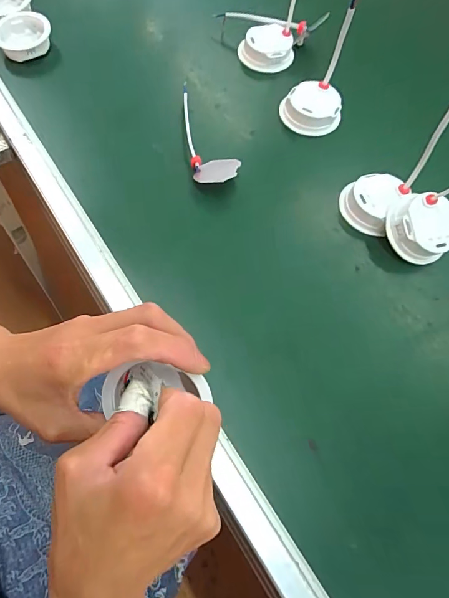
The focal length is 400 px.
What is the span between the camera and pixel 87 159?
1.495 feet

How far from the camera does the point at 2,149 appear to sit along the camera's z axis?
44.0 cm

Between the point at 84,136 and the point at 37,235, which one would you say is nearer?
the point at 84,136

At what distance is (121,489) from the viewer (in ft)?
0.583

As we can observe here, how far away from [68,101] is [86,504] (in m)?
0.465

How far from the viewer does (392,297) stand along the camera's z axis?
0.423m

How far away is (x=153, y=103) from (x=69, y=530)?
0.463 m

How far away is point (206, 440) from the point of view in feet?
0.688

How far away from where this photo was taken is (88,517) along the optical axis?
18.3 centimetres

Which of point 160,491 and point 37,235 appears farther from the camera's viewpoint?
point 37,235

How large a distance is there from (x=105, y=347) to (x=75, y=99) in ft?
1.291

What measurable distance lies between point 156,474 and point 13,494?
23.2 centimetres

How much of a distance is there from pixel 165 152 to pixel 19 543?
1.372 feet

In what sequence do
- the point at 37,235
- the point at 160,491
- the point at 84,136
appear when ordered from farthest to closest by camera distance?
the point at 37,235 > the point at 84,136 > the point at 160,491

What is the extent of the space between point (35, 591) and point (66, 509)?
19.3 centimetres

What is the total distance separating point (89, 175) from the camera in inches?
17.98

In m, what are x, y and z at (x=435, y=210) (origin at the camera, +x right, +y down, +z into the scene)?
(0.197, -0.086, 0.431)

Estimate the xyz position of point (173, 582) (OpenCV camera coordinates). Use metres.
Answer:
(-0.064, 0.315, 0.432)

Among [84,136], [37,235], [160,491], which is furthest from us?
[37,235]

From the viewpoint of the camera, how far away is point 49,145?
44.9 cm

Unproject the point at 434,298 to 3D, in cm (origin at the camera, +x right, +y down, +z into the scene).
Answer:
(19.7, 0.0, 43.1)

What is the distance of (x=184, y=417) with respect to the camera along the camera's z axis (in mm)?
200
